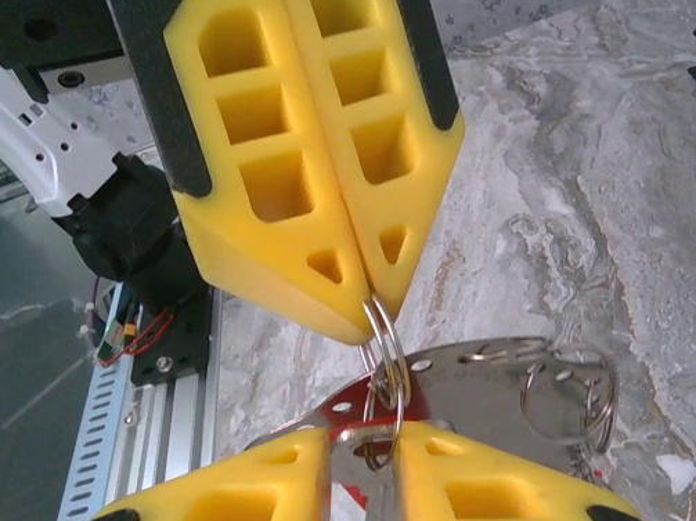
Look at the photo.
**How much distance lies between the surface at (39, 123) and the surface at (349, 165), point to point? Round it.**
38 cm.

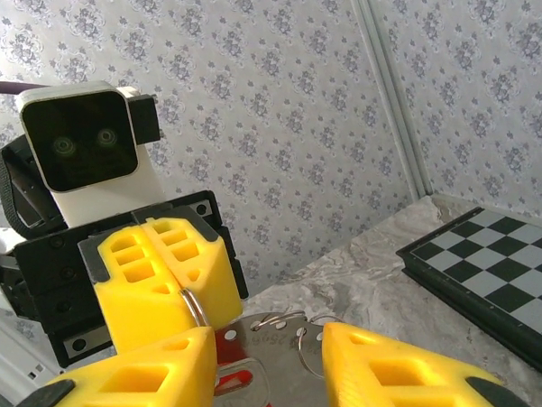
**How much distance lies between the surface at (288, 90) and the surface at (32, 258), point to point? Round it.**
68 cm.

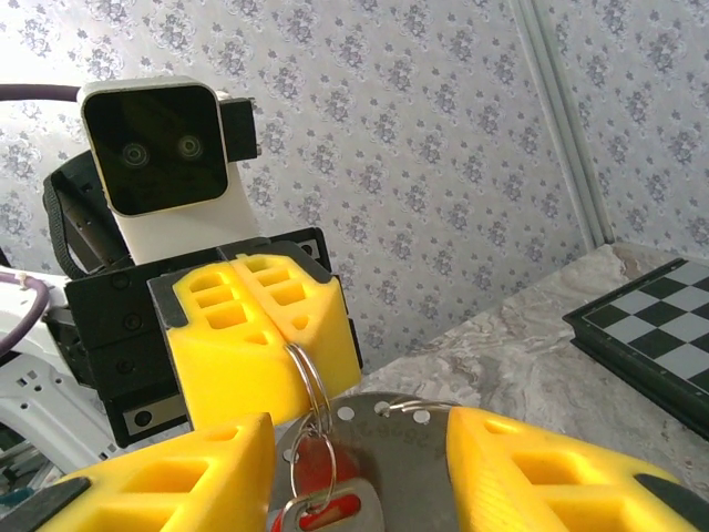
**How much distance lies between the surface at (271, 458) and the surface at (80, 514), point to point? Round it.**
4 cm.

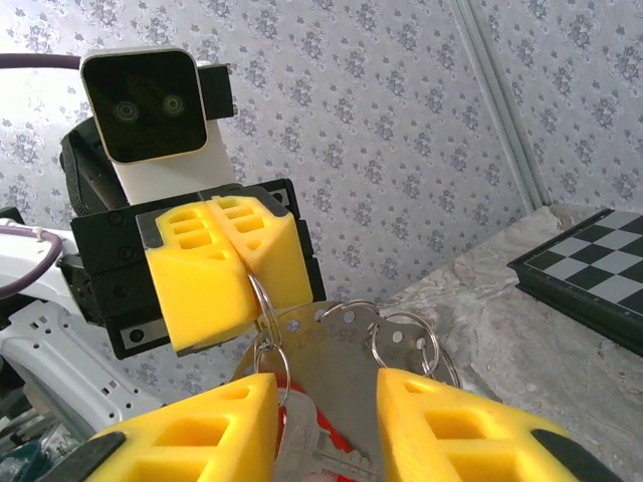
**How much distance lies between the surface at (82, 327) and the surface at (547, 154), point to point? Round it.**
84 cm.

